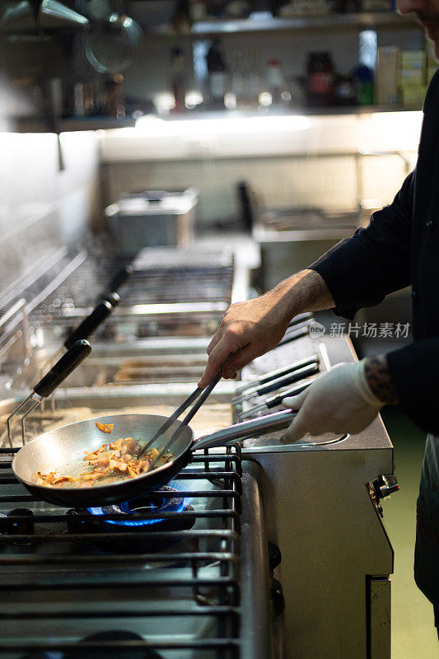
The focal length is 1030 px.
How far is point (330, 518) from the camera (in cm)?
182.3
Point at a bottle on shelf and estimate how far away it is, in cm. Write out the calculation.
Pixel: (217, 76)
Edges: (215, 40), (218, 109)
Apparent size = sqrt((218 - 215)^2 + (109 - 40)^2) = 69 px
True size ≈ 28.0 cm
Depth = focal length * true size / apparent size = 1030 * 28.0 / 69 = 418.0 cm
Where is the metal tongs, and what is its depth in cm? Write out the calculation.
Pixel: (185, 420)
Edges: (139, 457), (221, 366)
Apparent size = sqrt((221 - 139)^2 + (457 - 366)^2) = 122 px
True size ≈ 20.8 cm
Depth = focal length * true size / apparent size = 1030 * 20.8 / 122 = 175.6 cm
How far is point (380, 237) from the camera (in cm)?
194.4
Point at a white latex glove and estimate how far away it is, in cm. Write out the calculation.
Pixel: (333, 404)
Edges: (282, 437), (369, 387)
Apparent size = sqrt((369 - 282)^2 + (437 - 387)^2) = 100 px
True size ≈ 15.0 cm
Depth = focal length * true size / apparent size = 1030 * 15.0 / 100 = 154.5 cm
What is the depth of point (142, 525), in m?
1.60
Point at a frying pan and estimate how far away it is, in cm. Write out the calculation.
Pixel: (126, 425)
Edges: (15, 474), (291, 420)
Apparent size = sqrt((291 - 15)^2 + (474 - 420)^2) = 281 px
True size ≈ 46.0 cm
Depth = focal length * true size / apparent size = 1030 * 46.0 / 281 = 168.6 cm
